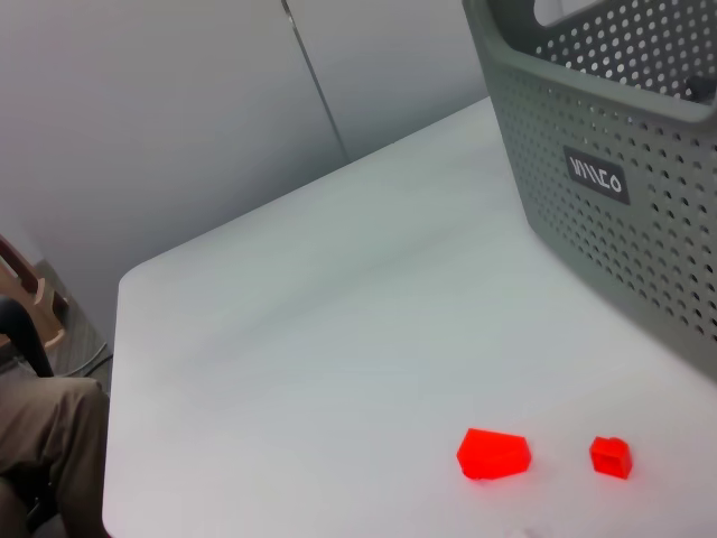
The spot at pixel (149, 34) and the spot at pixel (117, 263): which is further from the camera?
(1) the spot at pixel (149, 34) (2) the spot at pixel (117, 263)
Answer: 2
What is the Euclidean distance between the spot at pixel (648, 119) and the spot at pixel (53, 341)?
(1) 1255 millimetres (2) 617 millimetres (3) 2554 millimetres
Answer: 3
What distance is the spot at pixel (648, 119) from the camera at?
(1) 428 millimetres (2) 292 millimetres (3) 136 millimetres (4) 199 millimetres
Answer: 2
Has the spot at pixel (696, 120) got more than 400 millimetres of space between it and the camera?
(1) No (2) Yes
Answer: 1
